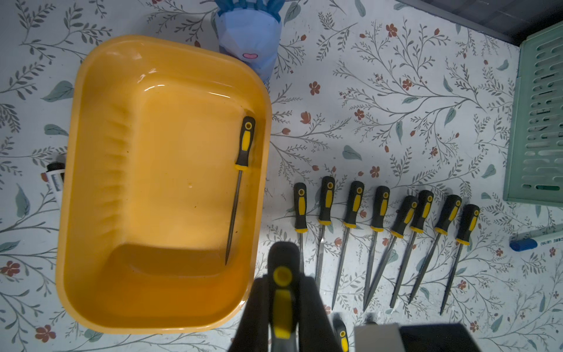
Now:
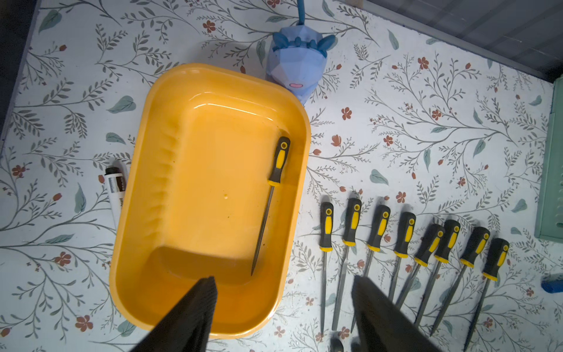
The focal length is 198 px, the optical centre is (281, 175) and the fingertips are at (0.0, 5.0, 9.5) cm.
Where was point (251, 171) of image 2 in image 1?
[216, 156]
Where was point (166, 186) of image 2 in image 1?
[120, 178]
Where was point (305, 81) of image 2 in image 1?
[259, 51]
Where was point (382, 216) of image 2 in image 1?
[356, 192]
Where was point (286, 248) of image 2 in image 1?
[253, 233]
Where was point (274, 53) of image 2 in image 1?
[220, 18]
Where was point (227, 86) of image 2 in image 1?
[175, 62]
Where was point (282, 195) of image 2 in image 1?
[251, 179]
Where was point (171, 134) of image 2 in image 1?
[120, 121]
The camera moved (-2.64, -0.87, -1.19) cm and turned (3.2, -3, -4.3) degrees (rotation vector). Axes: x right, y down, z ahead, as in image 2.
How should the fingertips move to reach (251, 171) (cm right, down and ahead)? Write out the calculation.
Match in image 1: (216, 156)
Lens distortion: small
Without the rotation = (216, 156) rotated by (-3.2, 3, 4.3) degrees = (229, 163)
Parallax in x = 229 - 251 = -22 px
Pixels from centre = 229 - 281 = -52 px
Depth = (focal length · move right - pixels from centre · move ahead) / parallax = (198 · (-2.64) - (-52) · (-1.19)) / (-22) = (-522.72 - 61.88) / (-22) = -584.6 / (-22) = 26.6 cm
Right of the camera = (x - centre x) · depth / focal length = (251 - 281) · 26.6 / 198 = -4.0 cm
Down from the camera = (y - centre y) · depth / focal length = (171 - 175) · 26.6 / 198 = -0.5 cm
From the fingertips = (right, down, depth) - fingertips = (-4.0, -0.5, 26.6) - (0.0, 5.0, 9.5) = (-4.0, -5.5, 17.1) cm
Between the fingers? no
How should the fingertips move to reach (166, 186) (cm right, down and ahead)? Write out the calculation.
Match in image 1: (120, 178)
Lens distortion: small
Without the rotation = (120, 178) rotated by (-3.2, 3, 4.3) degrees = (136, 177)
Parallax in x = 136 - 166 = -30 px
Pixels from centre = 136 - 281 = -145 px
Depth = (focal length · move right - pixels from centre · move ahead) / parallax = (198 · (-2.64) - (-145) · (-1.19)) / (-30) = (-522.72 - 172.55) / (-30) = -695.27 / (-30) = 23.2 cm
Right of the camera ≈ -13.5 cm
Down from the camera ≈ 1.1 cm
From the fingertips = (right, down, depth) - fingertips = (-13.5, 1.1, 23.2) - (0.0, 5.0, 9.5) = (-13.5, -3.9, 13.7) cm
Between the fingers? no
